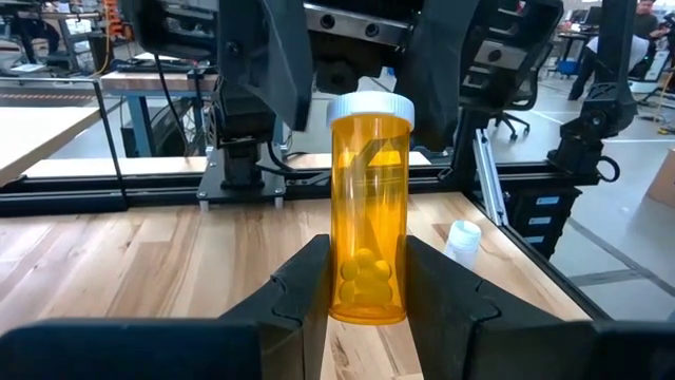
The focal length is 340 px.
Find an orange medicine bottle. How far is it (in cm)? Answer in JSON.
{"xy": [371, 115], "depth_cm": 9.4}
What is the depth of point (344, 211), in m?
0.095
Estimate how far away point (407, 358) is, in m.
0.295
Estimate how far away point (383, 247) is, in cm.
9.1
